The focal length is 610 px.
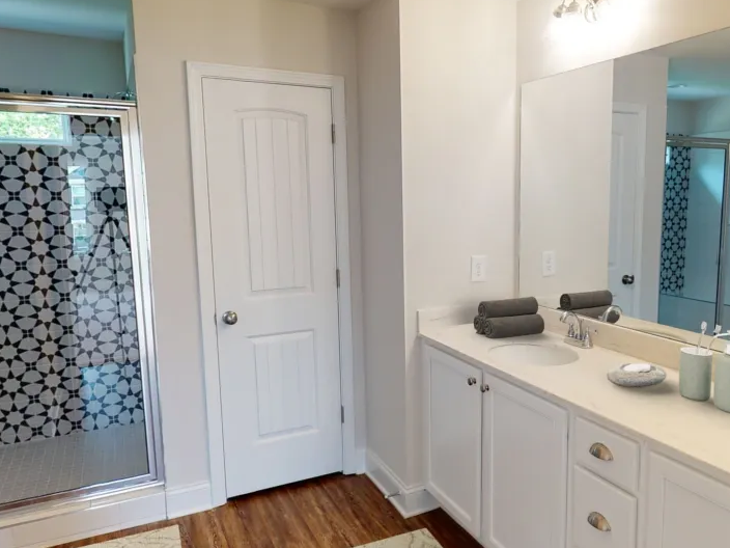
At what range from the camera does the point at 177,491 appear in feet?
9.76

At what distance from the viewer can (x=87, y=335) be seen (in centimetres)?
339

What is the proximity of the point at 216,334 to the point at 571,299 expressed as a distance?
5.31 ft

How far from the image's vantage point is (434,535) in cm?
263

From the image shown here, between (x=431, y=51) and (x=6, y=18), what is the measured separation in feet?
7.27

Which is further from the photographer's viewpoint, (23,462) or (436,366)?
(23,462)

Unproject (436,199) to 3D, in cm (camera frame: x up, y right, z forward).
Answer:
(33, 34, 271)

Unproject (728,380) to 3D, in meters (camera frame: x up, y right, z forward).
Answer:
(-0.30, 1.03, 1.57)

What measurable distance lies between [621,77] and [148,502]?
274cm

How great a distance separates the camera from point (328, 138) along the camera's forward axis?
120 inches

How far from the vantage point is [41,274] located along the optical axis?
3.34m

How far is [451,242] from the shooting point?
9.06 ft

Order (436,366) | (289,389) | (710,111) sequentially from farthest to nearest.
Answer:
(289,389), (436,366), (710,111)

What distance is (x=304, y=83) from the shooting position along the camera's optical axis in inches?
117

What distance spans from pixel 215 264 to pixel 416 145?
3.48ft

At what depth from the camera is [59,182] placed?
3.20 meters

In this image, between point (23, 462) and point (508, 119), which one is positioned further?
point (23, 462)

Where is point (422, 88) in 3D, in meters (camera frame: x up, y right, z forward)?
(0.80, 0.27, 2.63)

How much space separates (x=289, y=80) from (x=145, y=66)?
1.97 feet

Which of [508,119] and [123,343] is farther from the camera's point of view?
[123,343]

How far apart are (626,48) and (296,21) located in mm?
1534

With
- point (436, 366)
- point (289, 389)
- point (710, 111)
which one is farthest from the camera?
point (289, 389)

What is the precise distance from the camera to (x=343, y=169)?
307 cm
